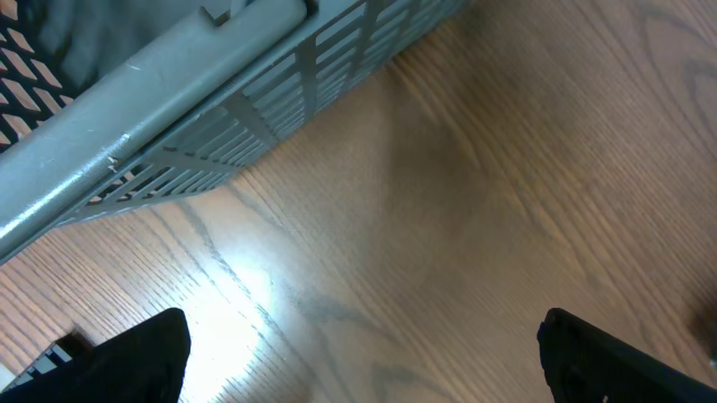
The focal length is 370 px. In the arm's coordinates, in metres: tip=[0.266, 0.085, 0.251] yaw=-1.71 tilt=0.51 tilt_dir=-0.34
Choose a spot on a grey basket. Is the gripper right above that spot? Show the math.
Grey basket: pixel (101, 163)
Going straight down, the gripper lands at: (329, 247)
Gap right in the image ≈ -0.075 m
Gap up in the image ≈ 0.045 m
Image right, in the arm's axes = (cos(yaw), sin(yaw)) = (cos(-1.71), sin(-1.71)) = (-0.139, -0.990)
Image up, in the arm's axes = (-sin(yaw), cos(yaw)) = (0.990, -0.139)
Move = gap right × image right + gap up × image up = -0.075 × (-0.139, -0.990) + 0.045 × (0.990, -0.139) = (0.055, 0.068) m
New position = tip + move = (0.266, 0.085) + (0.055, 0.068) = (0.321, 0.153) m
Distance to move = √(0.055² + 0.068²) = 0.087 m
Lined up (within 0.02 m)? 0.087 ≥ 0.02, so no
